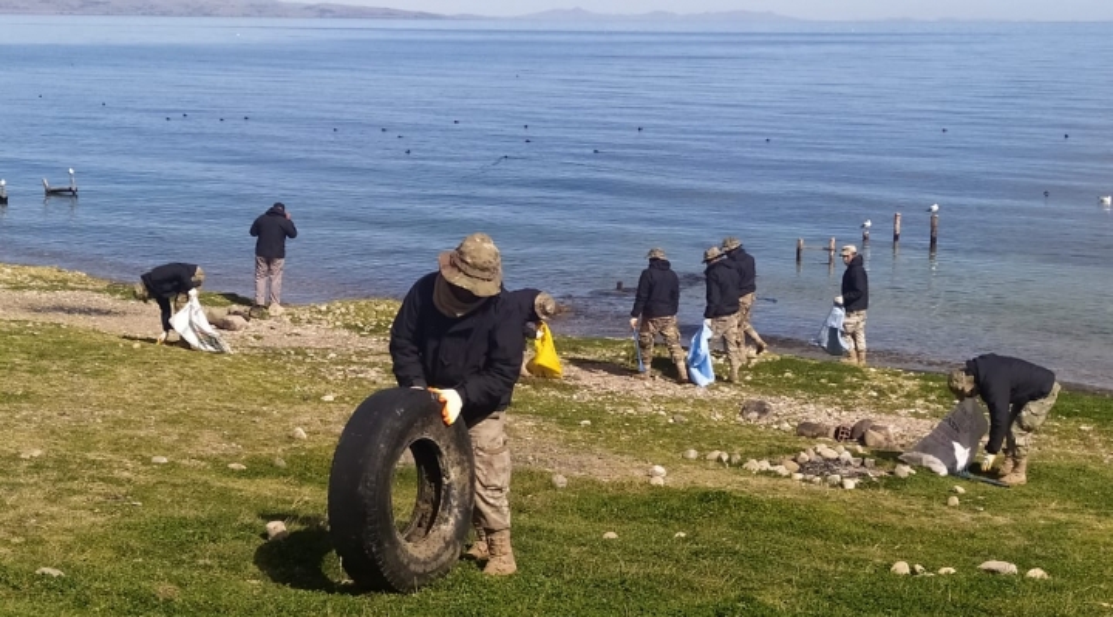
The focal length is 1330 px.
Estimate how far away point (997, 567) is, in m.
12.375
